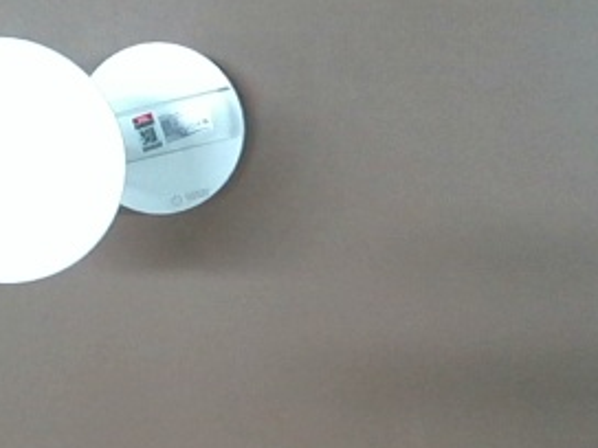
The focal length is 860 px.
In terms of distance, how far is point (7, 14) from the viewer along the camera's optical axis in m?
0.613

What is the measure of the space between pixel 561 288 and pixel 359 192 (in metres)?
0.167

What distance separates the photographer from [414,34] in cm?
62.3

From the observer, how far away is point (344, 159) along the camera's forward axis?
24.83 inches

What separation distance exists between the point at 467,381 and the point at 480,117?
0.645 feet

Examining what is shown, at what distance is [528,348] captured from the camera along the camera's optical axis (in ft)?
2.131

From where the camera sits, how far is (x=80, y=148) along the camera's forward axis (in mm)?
408

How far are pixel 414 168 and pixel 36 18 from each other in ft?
0.965

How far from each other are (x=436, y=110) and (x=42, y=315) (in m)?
0.330

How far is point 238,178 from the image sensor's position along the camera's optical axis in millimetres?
630

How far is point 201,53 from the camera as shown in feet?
2.033

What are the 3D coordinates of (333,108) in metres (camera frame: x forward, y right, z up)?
(0.627, 0.023, 0.082)

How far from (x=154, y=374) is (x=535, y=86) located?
0.351 meters

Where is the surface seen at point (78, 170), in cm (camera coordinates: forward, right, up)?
(40.8, -10.7, 2.6)

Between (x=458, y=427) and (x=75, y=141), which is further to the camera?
(x=458, y=427)

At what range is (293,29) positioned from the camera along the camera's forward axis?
24.41 inches

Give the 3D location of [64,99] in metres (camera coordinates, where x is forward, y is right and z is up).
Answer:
(0.405, -0.112, 0.059)

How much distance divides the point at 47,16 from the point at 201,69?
0.125 metres

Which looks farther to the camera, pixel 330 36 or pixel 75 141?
pixel 330 36

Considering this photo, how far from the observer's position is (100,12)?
2.016 feet

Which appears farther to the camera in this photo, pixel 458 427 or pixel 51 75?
pixel 458 427
